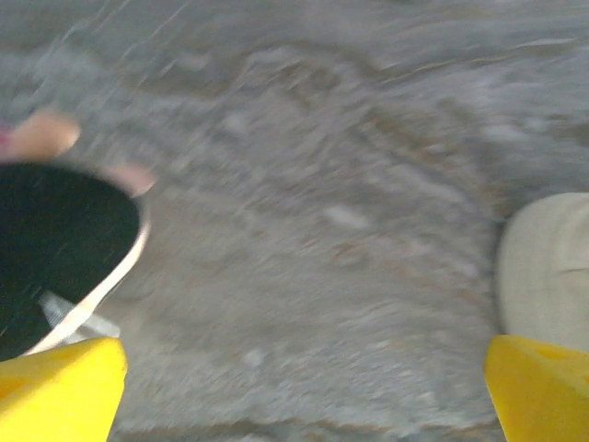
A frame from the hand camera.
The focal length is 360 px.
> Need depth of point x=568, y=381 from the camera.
7 centimetres
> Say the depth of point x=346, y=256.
26 centimetres
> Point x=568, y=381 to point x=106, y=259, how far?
19 centimetres
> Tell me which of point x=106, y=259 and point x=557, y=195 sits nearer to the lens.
point x=106, y=259
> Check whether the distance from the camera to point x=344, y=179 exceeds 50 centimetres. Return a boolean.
false
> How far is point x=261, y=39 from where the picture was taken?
31 centimetres
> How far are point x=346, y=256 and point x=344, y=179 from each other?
6 centimetres
